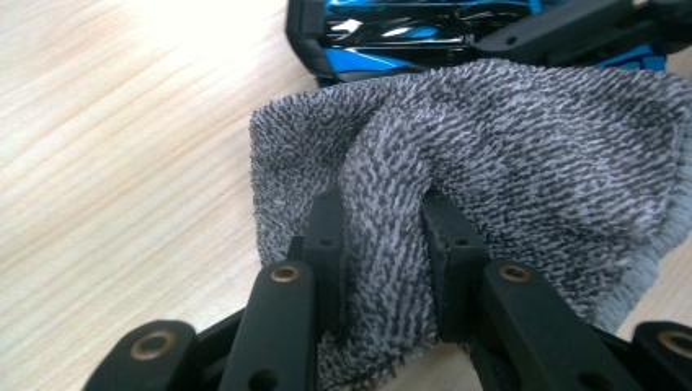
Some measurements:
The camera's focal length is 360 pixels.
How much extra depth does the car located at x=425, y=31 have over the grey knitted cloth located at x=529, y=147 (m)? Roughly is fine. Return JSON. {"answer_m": 0.05}
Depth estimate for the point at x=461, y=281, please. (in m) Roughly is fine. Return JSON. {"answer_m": 0.07}
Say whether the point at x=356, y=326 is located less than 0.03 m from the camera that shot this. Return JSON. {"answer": false}
